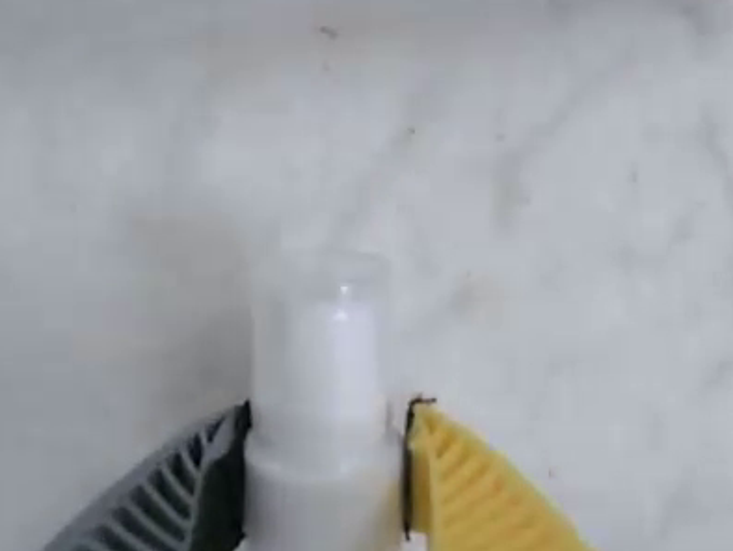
1. Report the depth value at pixel (x=173, y=153). A rough figure will do. Reply in plain English.
Seen from the camera, pixel (x=173, y=153) lies at a depth of 162 mm.
2. What is the depth value of pixel (x=69, y=421)? A rough figure will do. Reply in plain English.
Pixel (x=69, y=421) is at a depth of 162 mm.
3. Give me the range from the camera to pixel (x=319, y=326). A rough figure will do. Reply in plain English.
The depth of pixel (x=319, y=326) is 127 mm.
4. From the camera, how far is pixel (x=77, y=285)? A rough figure will do. Reply in plain English.
Pixel (x=77, y=285) has a depth from the camera of 163 mm.
5. Say how far pixel (x=77, y=285) is from pixel (x=434, y=388). A rough figure will do. Reply in plain English.
A straight line from pixel (x=77, y=285) to pixel (x=434, y=388) would be 73 mm long.
6. Please tell me the depth of pixel (x=546, y=300) as seen from the camera. A rough figure will do. Reply in plain English.
Relative to the camera, pixel (x=546, y=300) sits at a depth of 167 mm.
7. how far pixel (x=546, y=300) from pixel (x=173, y=153)
A rough figure will do. Reply in plain English.
The direct distance between pixel (x=546, y=300) and pixel (x=173, y=153) works out to 78 mm.
